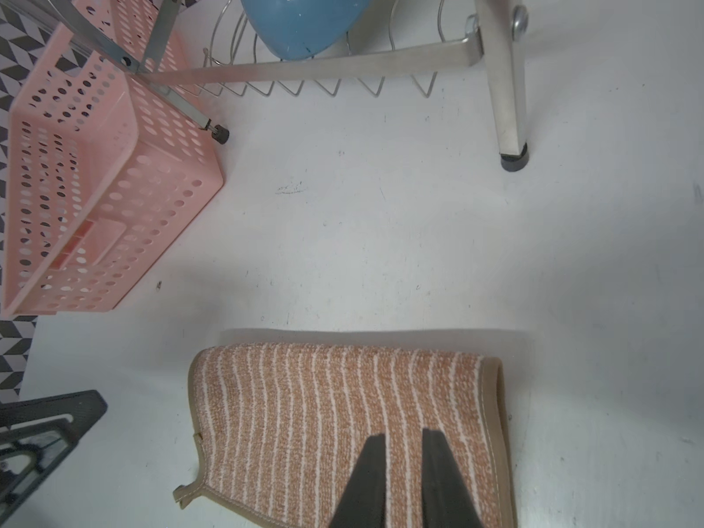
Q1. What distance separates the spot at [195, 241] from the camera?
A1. 12.9 inches.

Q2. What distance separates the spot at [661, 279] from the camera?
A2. 5.2 inches.

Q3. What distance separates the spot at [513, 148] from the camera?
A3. 6.3 inches.

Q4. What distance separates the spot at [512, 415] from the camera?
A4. 6.0 inches.

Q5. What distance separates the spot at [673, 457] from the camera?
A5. 4.6 inches.

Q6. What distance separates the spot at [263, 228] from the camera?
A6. 10.9 inches.

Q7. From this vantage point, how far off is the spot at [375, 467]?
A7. 3.1 inches.

